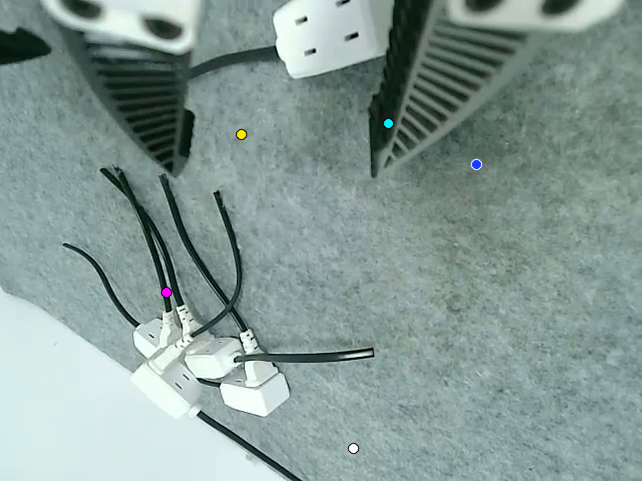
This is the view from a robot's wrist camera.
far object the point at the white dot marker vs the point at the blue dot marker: the point at the white dot marker
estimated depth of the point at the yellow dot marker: 0.255 metres
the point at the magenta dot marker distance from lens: 0.367 metres
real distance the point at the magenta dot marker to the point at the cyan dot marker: 0.306 metres
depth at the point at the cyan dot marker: 0.105 metres
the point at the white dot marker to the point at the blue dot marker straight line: 0.242 metres
